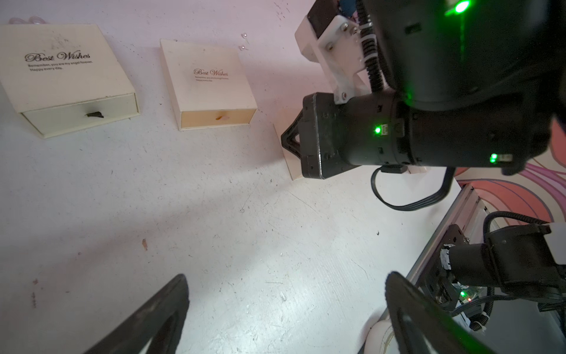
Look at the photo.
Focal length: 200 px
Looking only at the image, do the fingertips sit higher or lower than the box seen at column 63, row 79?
lower
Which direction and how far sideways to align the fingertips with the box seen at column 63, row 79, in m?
left: 0.184m
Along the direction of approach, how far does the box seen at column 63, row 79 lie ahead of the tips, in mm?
118mm
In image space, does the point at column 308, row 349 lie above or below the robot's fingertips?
below
